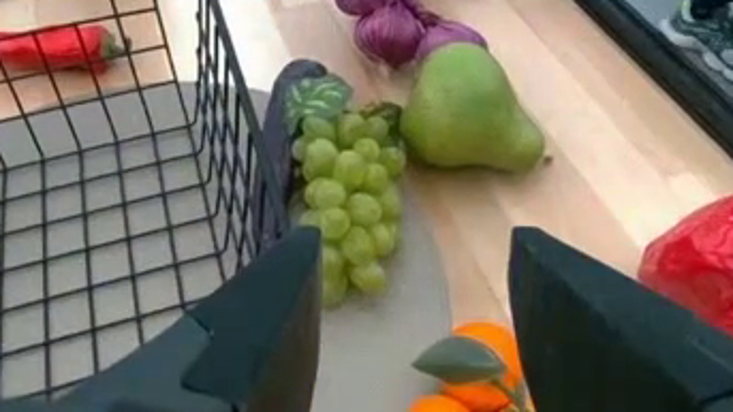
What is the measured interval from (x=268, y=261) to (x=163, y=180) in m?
0.38

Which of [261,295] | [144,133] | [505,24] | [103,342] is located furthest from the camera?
[505,24]

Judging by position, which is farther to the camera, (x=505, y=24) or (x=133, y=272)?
(x=505, y=24)

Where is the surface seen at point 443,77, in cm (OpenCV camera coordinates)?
(4.7, -8.0, 41.8)

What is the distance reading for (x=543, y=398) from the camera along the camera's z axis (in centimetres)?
9.3

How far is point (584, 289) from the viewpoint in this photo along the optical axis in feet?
0.27

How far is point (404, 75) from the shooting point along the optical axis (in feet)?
1.69

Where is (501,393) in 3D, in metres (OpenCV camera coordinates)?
(0.062, 0.086, 0.325)

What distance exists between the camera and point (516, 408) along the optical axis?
320 mm

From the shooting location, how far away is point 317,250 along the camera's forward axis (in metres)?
0.10

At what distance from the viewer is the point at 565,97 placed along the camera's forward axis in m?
0.50

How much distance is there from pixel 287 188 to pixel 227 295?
0.35 m

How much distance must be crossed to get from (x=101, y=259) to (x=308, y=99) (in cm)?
16.0

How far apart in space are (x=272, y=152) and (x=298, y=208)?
0.04 m

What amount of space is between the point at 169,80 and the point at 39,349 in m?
0.20

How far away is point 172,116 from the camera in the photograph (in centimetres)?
48.8

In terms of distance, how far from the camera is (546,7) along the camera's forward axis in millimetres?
565

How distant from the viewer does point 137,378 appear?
6.1 cm

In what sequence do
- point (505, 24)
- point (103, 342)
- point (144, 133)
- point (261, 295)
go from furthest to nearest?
1. point (505, 24)
2. point (144, 133)
3. point (103, 342)
4. point (261, 295)

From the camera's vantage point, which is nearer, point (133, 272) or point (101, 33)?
point (133, 272)

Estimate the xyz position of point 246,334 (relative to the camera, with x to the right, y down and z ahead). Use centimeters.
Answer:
(-1.2, 1.3, 7.0)

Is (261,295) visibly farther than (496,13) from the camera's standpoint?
No

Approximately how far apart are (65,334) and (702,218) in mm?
344
